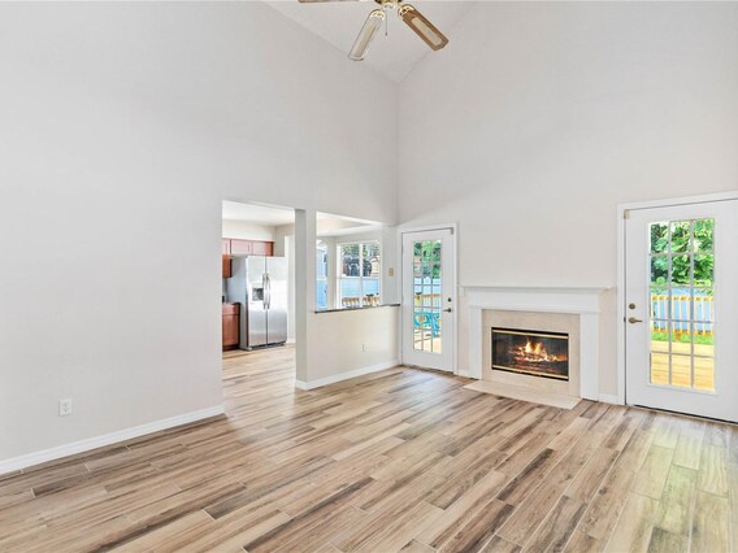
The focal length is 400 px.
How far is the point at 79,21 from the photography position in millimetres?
3211

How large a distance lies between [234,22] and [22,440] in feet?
13.6

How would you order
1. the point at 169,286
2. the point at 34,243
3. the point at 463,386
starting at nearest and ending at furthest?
the point at 34,243 → the point at 169,286 → the point at 463,386

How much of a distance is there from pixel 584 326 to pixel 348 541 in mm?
3452

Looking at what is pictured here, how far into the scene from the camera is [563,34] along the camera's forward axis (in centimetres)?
446

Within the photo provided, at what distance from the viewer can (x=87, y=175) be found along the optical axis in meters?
3.24

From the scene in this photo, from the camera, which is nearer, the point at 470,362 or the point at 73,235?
the point at 73,235

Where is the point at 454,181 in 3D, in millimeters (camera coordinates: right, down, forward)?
(1187, -1324, 5450)

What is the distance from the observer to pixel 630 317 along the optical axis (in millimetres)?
4012

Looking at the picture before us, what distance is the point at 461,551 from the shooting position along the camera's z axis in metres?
1.95

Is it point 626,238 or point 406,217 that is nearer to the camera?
point 626,238

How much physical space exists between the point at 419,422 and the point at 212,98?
374cm

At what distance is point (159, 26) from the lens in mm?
3620

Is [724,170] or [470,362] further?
[470,362]

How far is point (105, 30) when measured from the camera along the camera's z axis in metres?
3.33

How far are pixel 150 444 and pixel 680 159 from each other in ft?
17.8

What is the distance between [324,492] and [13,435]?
2324 mm

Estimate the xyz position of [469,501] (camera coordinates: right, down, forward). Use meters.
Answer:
(0.61, 1.36, 2.37)

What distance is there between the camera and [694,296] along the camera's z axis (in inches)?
144

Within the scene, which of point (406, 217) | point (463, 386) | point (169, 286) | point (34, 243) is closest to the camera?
point (34, 243)

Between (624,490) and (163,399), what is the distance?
3689mm

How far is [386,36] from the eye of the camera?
5171mm

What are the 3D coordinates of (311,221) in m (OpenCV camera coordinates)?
(-0.70, -0.68, 4.88)
